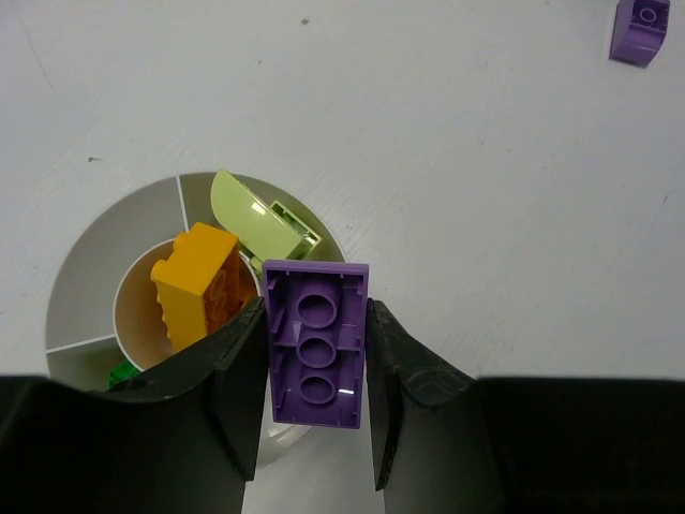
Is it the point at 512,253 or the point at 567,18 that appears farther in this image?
the point at 567,18

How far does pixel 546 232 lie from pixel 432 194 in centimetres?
9.0

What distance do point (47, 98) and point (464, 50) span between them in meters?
0.344

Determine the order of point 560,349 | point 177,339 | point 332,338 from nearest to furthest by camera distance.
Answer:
point 332,338 → point 177,339 → point 560,349

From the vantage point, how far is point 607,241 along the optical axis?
0.321 meters

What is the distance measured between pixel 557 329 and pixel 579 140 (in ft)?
0.516

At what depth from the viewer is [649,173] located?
1.111 ft

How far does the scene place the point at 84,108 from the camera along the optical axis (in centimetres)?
32.7

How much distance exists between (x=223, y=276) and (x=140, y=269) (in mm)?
43

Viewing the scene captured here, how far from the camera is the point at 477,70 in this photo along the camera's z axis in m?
0.356

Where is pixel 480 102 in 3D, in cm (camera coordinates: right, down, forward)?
(11.4, -12.7, 34.7)

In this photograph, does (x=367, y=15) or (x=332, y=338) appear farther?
(x=367, y=15)

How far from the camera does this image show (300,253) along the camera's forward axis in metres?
0.194

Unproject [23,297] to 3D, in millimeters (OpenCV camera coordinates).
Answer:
(-224, 28, 287)

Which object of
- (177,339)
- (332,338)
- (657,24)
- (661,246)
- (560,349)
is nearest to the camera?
(332,338)

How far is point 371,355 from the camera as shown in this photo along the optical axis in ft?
0.390

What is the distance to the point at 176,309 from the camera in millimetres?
165

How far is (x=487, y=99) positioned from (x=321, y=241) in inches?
9.00

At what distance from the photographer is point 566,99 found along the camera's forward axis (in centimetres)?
35.3

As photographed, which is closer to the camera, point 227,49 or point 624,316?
point 624,316

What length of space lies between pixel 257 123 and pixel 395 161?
0.367 ft

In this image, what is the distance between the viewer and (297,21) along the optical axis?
1.177ft

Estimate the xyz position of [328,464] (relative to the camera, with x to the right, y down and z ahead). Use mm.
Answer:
(-9, 134, 271)
